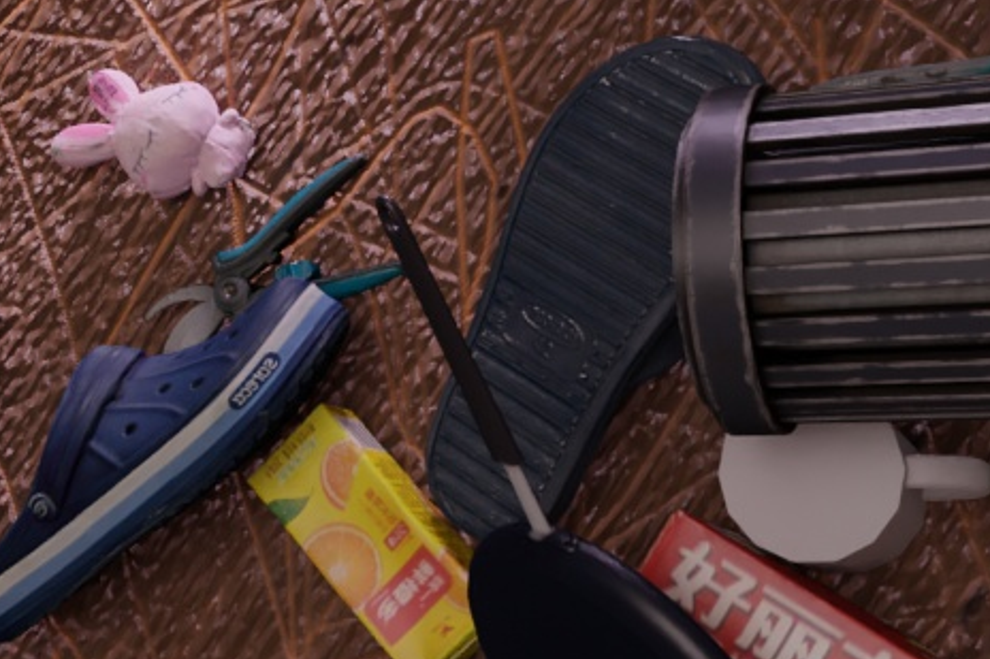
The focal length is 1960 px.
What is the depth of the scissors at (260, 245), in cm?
101.4
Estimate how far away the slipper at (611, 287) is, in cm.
91.6
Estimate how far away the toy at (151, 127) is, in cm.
104.7
